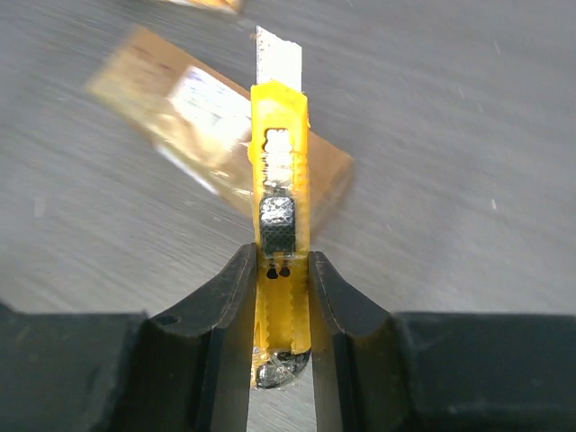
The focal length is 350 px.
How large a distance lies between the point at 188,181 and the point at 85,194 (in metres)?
0.115

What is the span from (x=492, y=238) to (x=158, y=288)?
30.4 cm

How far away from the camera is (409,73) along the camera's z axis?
13.35 inches

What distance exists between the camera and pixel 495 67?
1.074 ft

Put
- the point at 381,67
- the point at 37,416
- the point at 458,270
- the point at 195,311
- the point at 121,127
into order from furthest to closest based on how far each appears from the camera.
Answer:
the point at 121,127
the point at 381,67
the point at 458,270
the point at 195,311
the point at 37,416

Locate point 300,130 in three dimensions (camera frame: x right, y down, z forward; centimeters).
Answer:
(0.4, -3.2, 13.3)

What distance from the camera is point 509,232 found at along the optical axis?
29.7cm

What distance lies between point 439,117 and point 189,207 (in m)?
0.253

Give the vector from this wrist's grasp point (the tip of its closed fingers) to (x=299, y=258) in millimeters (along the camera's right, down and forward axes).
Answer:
(7, -1, -12)

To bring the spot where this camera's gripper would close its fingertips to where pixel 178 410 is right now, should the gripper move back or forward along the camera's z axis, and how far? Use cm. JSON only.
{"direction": "back", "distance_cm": 9.7}

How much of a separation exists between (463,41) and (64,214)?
1.438 feet

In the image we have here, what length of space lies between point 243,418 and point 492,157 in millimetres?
307

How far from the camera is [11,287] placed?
14.09 inches

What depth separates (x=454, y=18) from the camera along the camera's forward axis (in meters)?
0.344

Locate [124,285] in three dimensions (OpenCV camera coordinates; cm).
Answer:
(-16.0, 6.8, 34.0)

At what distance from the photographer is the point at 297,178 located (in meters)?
0.135

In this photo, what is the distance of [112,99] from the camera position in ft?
0.975

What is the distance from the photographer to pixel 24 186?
0.380 meters

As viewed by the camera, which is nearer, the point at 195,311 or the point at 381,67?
the point at 195,311

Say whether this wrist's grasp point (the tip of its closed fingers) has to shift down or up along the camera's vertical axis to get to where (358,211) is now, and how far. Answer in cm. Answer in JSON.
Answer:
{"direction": "up", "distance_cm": 2.2}

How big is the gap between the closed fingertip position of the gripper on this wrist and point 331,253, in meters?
0.173

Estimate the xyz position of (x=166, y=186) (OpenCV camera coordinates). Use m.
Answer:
(-0.123, -0.029, 0.354)

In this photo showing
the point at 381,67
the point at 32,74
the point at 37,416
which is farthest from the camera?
the point at 32,74

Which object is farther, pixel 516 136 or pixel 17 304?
pixel 17 304

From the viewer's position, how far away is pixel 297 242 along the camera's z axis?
137mm

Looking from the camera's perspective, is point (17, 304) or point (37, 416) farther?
point (17, 304)

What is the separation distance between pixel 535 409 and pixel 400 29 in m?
0.391
